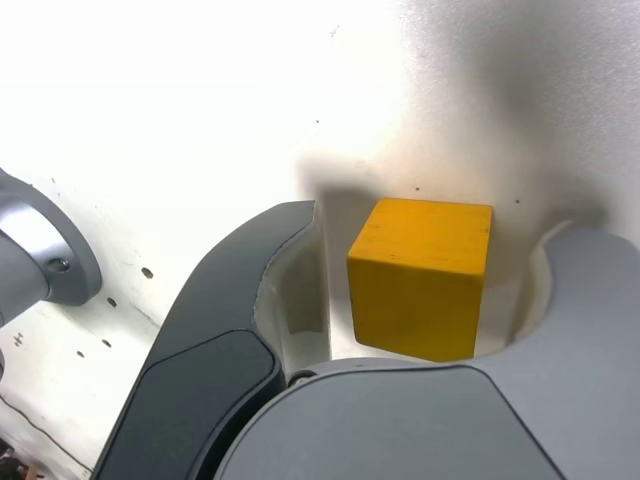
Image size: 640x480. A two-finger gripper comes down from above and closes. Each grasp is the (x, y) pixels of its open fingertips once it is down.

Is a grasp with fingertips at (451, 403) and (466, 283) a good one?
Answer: No

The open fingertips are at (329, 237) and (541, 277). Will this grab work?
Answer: Yes

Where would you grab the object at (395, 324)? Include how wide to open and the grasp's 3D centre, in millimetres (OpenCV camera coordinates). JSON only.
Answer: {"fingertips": [[346, 243], [519, 273]], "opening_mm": 63, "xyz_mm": [41, 6, 146]}

